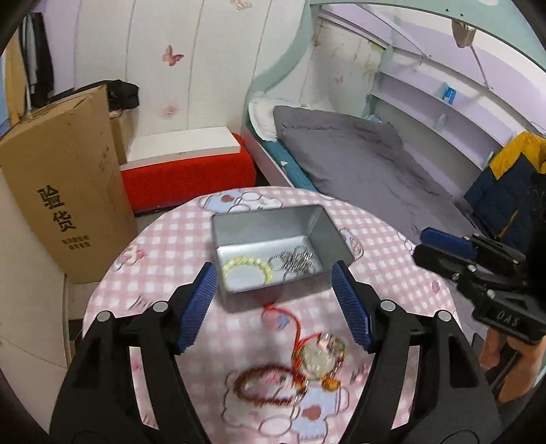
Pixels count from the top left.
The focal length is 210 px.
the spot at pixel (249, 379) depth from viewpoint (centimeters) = 16.2
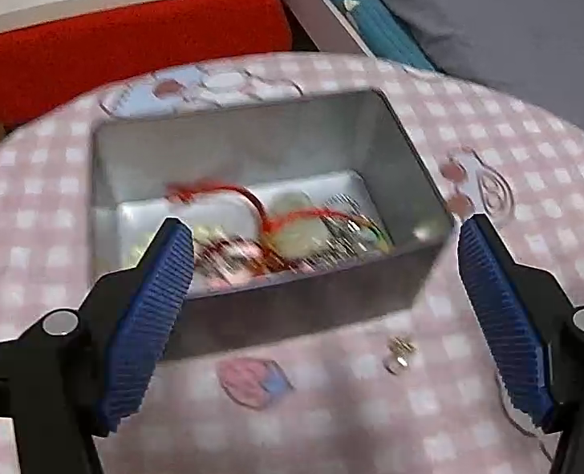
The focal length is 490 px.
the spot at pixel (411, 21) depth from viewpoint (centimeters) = 82.9
